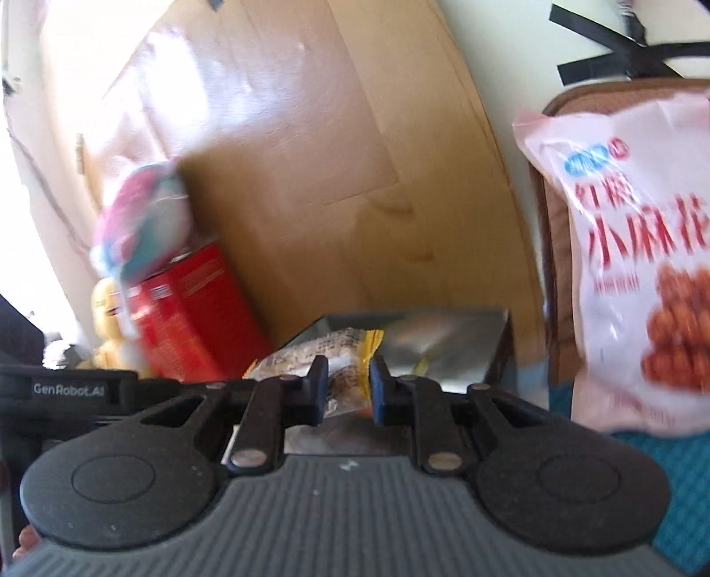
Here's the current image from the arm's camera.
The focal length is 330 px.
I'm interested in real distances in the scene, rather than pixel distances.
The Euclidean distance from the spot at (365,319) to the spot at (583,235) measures 21.0 centimetres.
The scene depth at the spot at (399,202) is 28.7 centimetres.
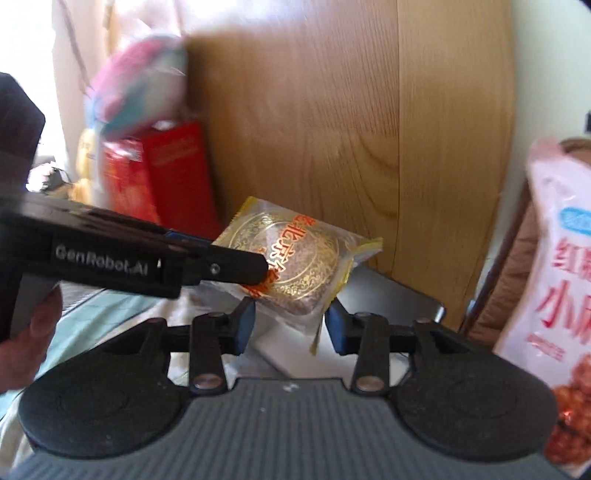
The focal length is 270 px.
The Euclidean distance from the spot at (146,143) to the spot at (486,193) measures 35.5 centimetres.
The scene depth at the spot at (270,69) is 24.1 centimetres.
